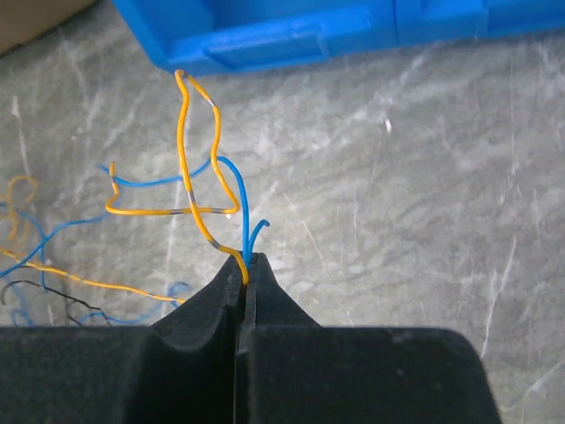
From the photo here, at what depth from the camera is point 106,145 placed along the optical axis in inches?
13.12

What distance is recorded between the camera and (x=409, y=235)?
0.809 feet

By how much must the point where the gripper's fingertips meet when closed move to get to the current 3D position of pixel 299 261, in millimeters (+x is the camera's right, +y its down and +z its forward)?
(25, 16, 122)

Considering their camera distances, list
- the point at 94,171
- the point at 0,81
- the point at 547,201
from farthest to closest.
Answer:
the point at 0,81, the point at 94,171, the point at 547,201

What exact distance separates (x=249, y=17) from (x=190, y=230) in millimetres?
168

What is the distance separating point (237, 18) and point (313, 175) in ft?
0.439

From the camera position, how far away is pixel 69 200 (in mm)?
348

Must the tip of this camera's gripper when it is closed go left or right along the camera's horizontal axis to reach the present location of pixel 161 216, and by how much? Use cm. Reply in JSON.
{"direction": "left", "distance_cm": 8.7}

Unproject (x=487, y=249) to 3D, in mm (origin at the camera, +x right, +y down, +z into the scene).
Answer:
(121, 22, 232)

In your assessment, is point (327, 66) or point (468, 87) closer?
point (468, 87)

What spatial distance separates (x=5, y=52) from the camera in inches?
15.04

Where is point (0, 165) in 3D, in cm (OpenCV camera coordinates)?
(-29.6, -4.9, 38.3)

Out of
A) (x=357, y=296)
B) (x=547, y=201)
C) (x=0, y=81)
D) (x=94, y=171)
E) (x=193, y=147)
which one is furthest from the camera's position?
(x=0, y=81)

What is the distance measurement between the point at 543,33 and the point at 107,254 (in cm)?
35.1

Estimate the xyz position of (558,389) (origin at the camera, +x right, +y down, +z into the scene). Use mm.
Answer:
(153, 99, 219)

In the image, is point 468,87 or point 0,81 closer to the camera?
point 468,87

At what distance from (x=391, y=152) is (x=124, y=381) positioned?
24.1 centimetres

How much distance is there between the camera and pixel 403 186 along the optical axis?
0.248 meters

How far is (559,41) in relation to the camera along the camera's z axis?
0.220 metres

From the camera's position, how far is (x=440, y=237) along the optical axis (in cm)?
24.0

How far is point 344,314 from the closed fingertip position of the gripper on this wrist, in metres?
0.134

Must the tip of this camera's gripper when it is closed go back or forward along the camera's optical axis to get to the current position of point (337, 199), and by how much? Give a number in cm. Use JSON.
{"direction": "forward", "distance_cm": 11.3}

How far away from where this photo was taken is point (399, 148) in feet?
0.817

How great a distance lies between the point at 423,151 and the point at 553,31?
9.4 cm

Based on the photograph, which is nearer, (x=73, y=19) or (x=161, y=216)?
(x=161, y=216)

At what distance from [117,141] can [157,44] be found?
0.124 m

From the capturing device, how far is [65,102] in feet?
1.152
